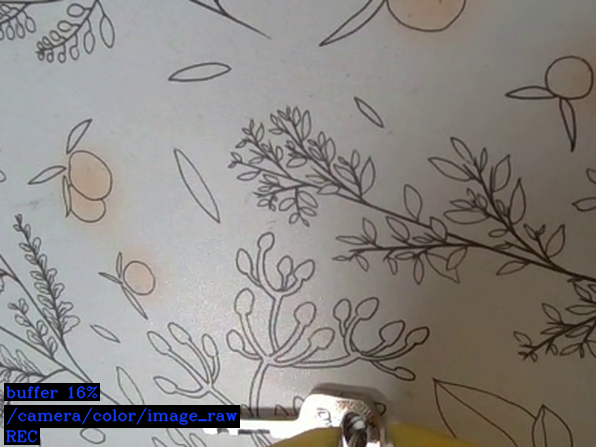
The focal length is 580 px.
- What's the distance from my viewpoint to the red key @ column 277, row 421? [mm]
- 107 mm
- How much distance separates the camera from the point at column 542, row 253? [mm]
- 81 mm
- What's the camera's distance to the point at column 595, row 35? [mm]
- 71 mm
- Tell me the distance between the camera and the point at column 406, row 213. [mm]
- 87 mm
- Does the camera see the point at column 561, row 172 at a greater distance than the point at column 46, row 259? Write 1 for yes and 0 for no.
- 0
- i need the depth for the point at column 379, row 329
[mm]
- 95 mm
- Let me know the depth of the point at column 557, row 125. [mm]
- 76 mm
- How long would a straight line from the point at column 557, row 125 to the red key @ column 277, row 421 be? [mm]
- 71 mm
